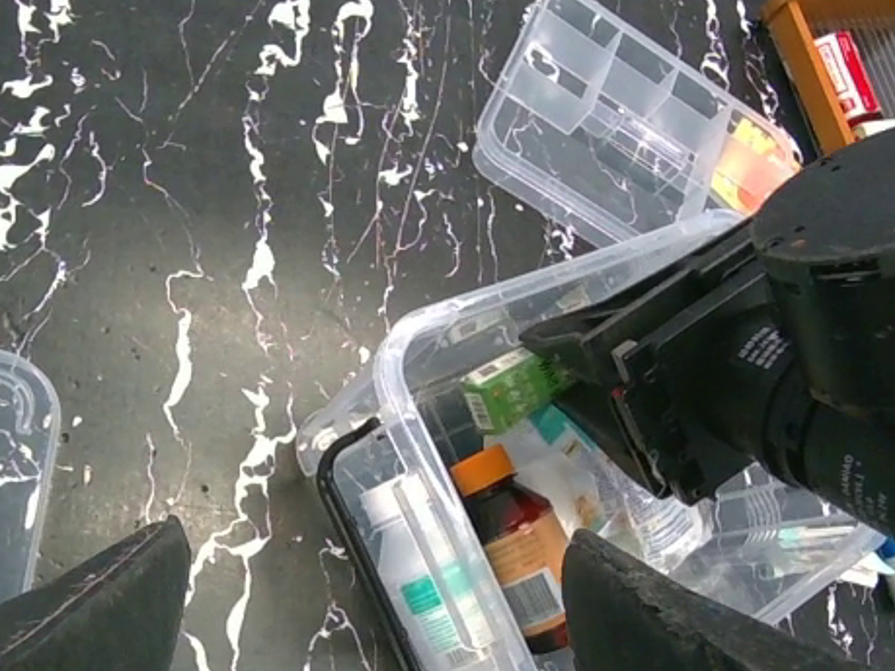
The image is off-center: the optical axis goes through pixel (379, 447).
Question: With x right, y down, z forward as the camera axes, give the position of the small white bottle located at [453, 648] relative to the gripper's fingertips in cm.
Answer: (3.3, 6.5, 17.3)

